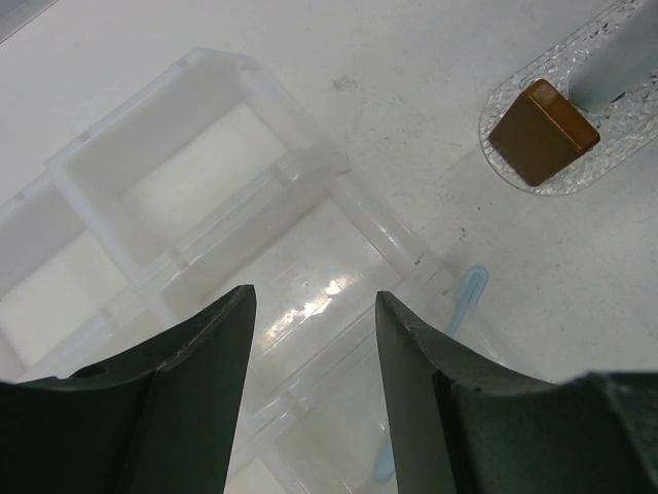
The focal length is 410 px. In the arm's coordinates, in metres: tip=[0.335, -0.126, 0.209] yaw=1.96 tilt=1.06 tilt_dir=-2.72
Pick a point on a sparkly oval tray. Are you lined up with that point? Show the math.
Sparkly oval tray: pixel (627, 124)
Where the gripper would land if lowered straight down: (337, 311)
Offset right in the image ≈ 0.252 m
Offset up in the image ≈ 0.163 m
Image right, in the arm's axes = (cos(yaw), sin(yaw)) = (cos(1.96), sin(1.96)) = (-0.379, 0.925)
Image up, in the arm's axes = (-sin(yaw), cos(yaw)) = (-0.925, -0.379)
Move = offset right * image right + offset up * image up = 0.252 * (-0.379, 0.925) + 0.163 * (-0.925, -0.379) = (-0.246, 0.171) m
New position = tip + move = (0.335, -0.126) + (-0.246, 0.171) = (0.089, 0.045) m
Distance to move = sqrt((-0.246)^2 + 0.171^2) = 0.300 m
Lined up (within 0.02 m)? 0.300 >= 0.02, so no
